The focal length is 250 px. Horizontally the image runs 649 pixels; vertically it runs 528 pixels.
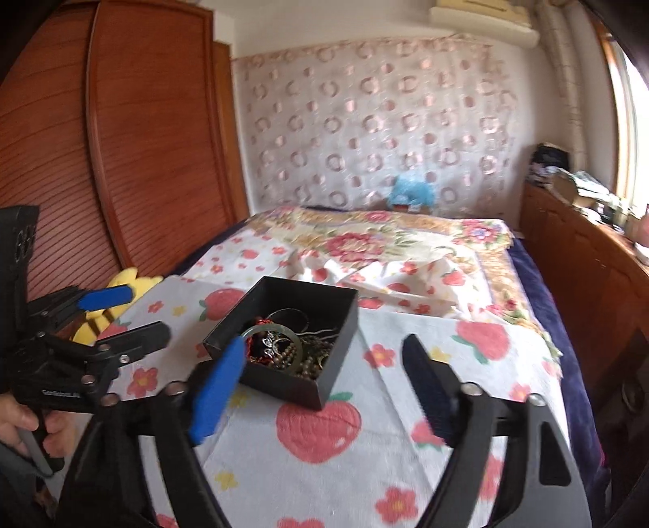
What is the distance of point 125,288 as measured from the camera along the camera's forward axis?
7.13 inches

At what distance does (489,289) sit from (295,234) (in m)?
0.909

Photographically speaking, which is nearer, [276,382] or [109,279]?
[276,382]

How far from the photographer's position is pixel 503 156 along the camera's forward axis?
4.581 ft

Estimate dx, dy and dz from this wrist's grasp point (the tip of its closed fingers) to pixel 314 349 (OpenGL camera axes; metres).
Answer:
(-0.010, -0.045, -0.130)

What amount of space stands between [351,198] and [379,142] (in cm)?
52.8

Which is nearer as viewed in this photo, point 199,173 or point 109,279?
point 109,279

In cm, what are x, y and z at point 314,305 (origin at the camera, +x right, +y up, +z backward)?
(-1.0, -3.8, -30.2)

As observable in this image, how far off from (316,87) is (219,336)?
2.055 meters

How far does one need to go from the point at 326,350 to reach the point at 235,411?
0.118 metres

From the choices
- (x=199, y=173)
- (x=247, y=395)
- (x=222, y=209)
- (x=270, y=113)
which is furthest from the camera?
(x=270, y=113)

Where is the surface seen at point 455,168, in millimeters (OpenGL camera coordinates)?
(1026, 812, -1619)

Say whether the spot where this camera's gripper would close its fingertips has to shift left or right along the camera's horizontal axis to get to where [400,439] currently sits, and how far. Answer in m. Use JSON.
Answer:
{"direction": "right", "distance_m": 0.067}

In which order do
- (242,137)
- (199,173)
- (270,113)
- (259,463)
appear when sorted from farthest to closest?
(242,137) → (270,113) → (199,173) → (259,463)

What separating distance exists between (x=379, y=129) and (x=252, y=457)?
2.025m

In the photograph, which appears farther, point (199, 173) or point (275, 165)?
point (275, 165)

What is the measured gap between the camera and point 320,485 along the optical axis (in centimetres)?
14.9

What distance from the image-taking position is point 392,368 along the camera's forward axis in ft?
0.808

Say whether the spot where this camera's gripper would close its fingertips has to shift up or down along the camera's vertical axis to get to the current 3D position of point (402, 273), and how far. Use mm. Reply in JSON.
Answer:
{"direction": "up", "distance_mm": 36}

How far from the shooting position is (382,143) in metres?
1.724

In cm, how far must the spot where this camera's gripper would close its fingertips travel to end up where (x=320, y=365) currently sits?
12.5

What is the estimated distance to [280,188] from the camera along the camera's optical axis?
85.40 inches

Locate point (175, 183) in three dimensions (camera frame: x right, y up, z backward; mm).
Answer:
(-659, 401, -925)

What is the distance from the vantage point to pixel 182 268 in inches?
36.51

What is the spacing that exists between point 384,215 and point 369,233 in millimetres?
213

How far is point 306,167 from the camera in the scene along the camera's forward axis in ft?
6.564

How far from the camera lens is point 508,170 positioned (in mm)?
1437
